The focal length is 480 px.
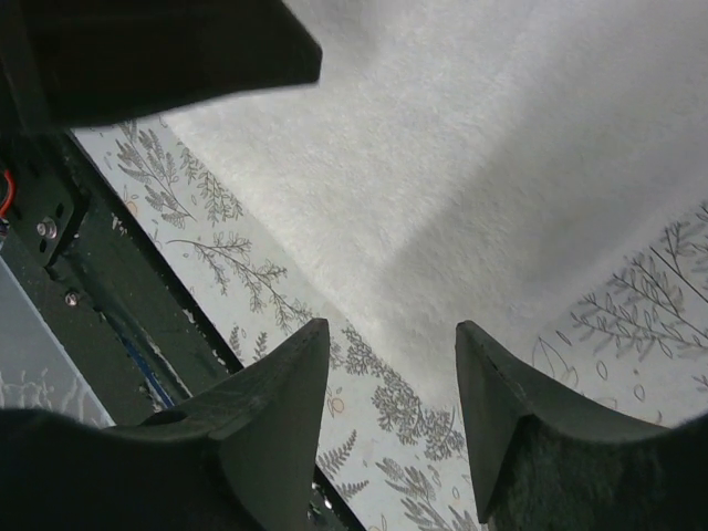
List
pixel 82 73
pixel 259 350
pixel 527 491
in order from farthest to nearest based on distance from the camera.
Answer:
pixel 259 350, pixel 82 73, pixel 527 491

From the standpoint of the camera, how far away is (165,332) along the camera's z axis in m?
0.307

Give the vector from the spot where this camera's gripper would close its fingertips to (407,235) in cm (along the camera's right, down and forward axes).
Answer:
(1.0, -3.2, 4.7)

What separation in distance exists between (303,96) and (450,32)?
6.7cm

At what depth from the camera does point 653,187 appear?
0.151 m

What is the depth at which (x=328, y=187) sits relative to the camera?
8.28 inches

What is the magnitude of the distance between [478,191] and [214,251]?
160 mm

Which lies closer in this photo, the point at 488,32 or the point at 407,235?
the point at 488,32

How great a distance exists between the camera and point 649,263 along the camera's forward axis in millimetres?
167

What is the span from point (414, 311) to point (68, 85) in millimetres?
143

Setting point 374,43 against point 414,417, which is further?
point 414,417

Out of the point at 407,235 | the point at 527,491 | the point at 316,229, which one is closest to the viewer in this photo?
the point at 527,491

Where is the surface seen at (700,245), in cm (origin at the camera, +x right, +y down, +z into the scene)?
(12.2, -0.7, 15.8)

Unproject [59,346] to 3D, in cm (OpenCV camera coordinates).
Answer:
(-21.5, 6.0, 36.7)

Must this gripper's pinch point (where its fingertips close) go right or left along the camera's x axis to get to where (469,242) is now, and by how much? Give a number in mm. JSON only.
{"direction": "right", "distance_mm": 34}

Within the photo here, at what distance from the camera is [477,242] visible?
0.603ft

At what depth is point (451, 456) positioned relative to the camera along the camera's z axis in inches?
8.70

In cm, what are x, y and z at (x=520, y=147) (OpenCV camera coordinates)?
(5.8, -4.1, 16.4)

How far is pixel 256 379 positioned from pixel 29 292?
1.160 ft

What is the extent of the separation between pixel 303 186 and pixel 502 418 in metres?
0.158

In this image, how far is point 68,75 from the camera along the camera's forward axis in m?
0.112

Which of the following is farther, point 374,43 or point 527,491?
point 374,43

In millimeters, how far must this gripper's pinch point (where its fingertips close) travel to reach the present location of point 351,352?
95

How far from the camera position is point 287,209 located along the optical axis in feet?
0.748

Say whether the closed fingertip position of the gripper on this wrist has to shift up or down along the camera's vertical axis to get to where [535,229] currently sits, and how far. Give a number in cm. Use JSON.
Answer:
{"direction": "up", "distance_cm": 3.2}

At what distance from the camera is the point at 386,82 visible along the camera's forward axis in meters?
0.184

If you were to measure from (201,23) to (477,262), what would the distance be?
0.122m
